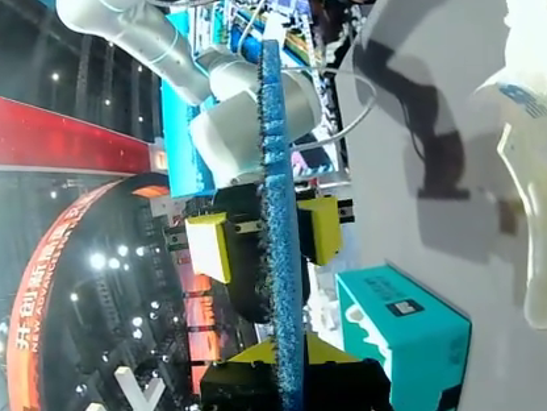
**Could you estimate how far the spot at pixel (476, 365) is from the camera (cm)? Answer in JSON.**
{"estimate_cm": 28.1}

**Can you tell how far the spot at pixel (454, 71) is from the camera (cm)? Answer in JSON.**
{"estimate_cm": 28.7}

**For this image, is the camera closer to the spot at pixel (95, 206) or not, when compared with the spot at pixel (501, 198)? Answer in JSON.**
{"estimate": false}

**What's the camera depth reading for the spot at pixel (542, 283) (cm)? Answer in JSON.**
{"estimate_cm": 10.9}

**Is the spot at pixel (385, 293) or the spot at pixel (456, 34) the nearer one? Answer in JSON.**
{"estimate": "spot at pixel (456, 34)"}

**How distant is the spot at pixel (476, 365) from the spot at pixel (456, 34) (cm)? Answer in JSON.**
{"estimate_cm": 47.6}

